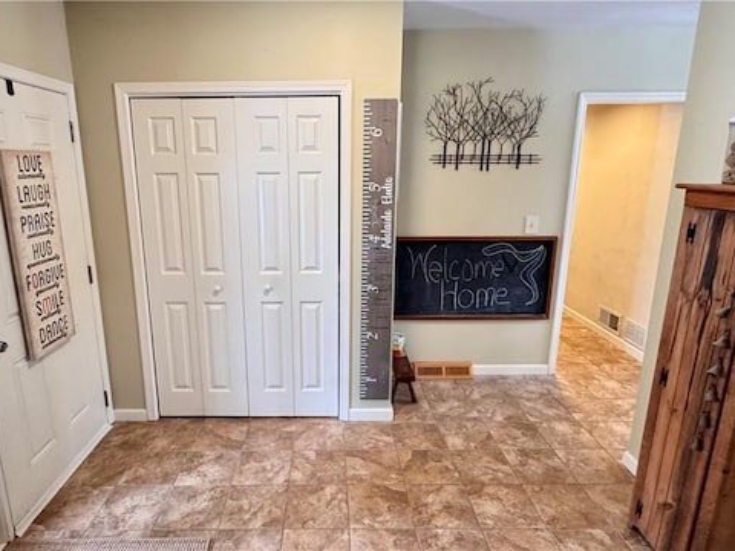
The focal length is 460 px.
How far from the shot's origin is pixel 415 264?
11.9 ft

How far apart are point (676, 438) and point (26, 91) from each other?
3209mm

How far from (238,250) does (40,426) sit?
54.2 inches

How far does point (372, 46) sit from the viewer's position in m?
2.57

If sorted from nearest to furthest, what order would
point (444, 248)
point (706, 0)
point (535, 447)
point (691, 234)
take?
point (691, 234) → point (706, 0) → point (535, 447) → point (444, 248)

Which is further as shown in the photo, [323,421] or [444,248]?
[444,248]

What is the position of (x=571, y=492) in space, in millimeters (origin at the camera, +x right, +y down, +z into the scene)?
(1037, 1113, 2468)

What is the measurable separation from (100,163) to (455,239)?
250 centimetres

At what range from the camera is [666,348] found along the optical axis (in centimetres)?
196

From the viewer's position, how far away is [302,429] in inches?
116

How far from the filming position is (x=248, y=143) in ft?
8.62

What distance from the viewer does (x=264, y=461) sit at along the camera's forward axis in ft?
8.51

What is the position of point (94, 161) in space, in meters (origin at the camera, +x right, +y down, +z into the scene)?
(-1.62, -0.67, 2.56)

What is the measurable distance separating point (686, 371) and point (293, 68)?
2.34 m

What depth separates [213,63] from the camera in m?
2.52

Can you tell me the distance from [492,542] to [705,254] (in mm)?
1462

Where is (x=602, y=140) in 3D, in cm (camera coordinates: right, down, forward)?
(222, -130, 462)

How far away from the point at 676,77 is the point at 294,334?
10.6 ft

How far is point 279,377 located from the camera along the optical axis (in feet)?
9.84

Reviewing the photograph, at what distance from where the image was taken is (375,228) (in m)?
2.79

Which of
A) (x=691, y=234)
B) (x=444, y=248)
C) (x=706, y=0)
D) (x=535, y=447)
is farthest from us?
(x=444, y=248)

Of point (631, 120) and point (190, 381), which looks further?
point (631, 120)

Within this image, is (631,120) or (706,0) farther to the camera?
(631,120)
